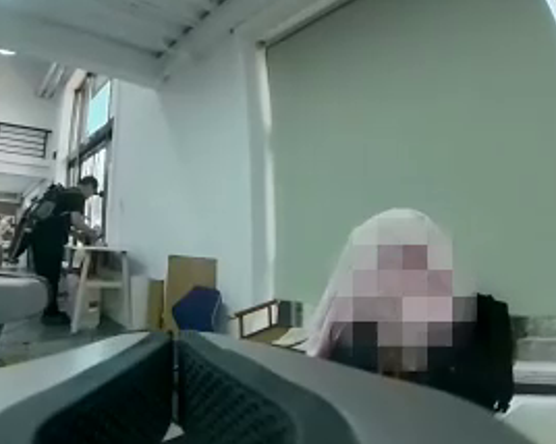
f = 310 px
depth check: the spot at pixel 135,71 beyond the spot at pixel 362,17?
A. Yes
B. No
A
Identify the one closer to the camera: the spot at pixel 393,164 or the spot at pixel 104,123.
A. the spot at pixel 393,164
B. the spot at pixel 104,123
A
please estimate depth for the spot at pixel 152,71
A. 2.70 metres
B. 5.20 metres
A
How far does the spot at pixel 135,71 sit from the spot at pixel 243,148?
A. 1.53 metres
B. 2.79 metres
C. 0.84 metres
A
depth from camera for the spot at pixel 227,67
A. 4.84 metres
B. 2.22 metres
B
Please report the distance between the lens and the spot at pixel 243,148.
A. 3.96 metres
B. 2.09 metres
B
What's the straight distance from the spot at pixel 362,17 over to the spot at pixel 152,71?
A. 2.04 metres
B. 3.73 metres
A
